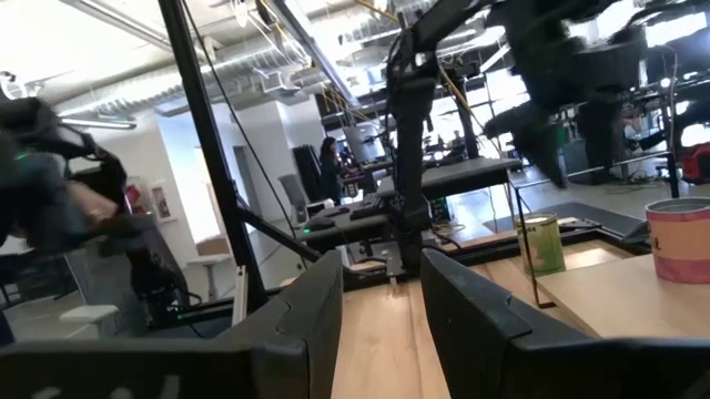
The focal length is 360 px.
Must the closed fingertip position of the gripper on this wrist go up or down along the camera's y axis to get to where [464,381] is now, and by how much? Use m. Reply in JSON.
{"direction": "down", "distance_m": 0.021}

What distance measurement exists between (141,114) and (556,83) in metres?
5.252

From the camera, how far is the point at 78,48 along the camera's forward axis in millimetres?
3411

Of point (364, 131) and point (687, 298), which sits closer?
point (687, 298)

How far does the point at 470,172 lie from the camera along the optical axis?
1167 millimetres

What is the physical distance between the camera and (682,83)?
3532mm

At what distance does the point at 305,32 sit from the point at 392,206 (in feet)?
11.101

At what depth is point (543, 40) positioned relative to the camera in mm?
351

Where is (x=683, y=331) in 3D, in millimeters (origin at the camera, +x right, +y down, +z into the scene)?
(308, 122, 333)

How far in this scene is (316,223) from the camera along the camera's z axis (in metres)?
1.296

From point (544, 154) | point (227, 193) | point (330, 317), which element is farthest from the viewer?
point (227, 193)

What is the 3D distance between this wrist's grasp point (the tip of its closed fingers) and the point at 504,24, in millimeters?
362

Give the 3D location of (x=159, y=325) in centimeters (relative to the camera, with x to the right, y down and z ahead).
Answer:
(-44.6, 28.6, 82.5)

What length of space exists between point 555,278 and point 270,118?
15.804ft

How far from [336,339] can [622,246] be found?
2.384 ft

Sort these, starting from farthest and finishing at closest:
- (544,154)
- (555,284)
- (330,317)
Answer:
(555,284) → (544,154) → (330,317)

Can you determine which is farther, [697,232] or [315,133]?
[315,133]

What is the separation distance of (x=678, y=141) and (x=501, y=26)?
4.527 metres

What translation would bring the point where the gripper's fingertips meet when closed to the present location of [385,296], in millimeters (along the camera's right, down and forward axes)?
(50, 161, 570)

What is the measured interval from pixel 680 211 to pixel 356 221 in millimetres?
882

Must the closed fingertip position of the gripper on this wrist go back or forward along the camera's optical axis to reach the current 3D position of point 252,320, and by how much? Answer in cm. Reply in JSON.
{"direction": "back", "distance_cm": 4.4}

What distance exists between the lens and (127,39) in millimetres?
3524

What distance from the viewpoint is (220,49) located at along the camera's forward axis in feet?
13.308

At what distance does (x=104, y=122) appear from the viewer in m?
4.441

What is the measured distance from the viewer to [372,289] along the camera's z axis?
0.733 meters

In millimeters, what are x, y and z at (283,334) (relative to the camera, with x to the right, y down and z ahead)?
(-12, 22, 60)

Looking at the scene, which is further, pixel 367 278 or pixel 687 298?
pixel 367 278
